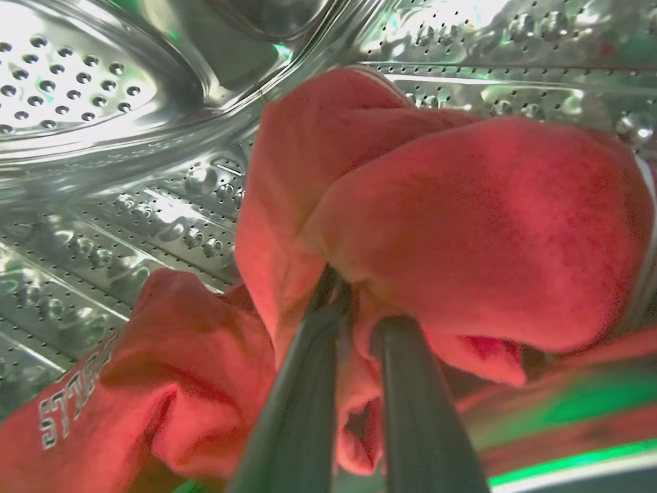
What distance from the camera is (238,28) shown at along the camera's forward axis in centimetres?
28.2

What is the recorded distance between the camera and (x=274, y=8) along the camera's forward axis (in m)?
0.280

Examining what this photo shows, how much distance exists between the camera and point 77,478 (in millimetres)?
146

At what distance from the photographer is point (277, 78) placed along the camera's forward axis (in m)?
0.311

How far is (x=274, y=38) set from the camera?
299 millimetres
